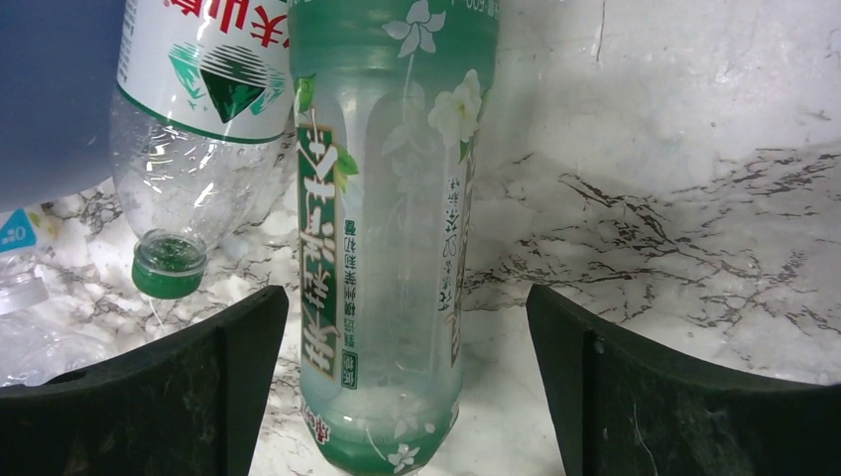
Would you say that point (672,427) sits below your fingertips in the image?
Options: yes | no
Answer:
yes
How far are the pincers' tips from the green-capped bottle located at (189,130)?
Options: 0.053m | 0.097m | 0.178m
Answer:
0.097m
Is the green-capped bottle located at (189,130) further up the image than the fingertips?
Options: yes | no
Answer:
yes
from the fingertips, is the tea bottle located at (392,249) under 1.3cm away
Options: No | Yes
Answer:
No
